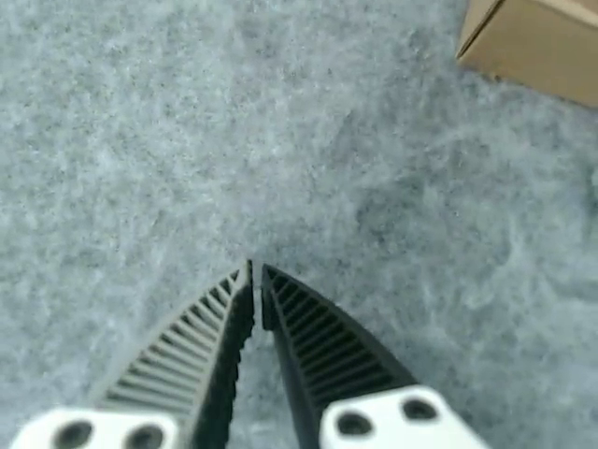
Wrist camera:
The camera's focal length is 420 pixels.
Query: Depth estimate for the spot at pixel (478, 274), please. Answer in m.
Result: Roughly 0.149 m
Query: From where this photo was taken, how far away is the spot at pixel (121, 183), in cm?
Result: Roughly 15.2 cm
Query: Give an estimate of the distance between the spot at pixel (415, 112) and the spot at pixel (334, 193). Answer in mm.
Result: Roughly 43 mm
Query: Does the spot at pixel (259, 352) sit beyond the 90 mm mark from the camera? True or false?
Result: True
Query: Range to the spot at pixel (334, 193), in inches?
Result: Roughly 6.0 in
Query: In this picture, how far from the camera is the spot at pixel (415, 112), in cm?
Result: Roughly 15.8 cm
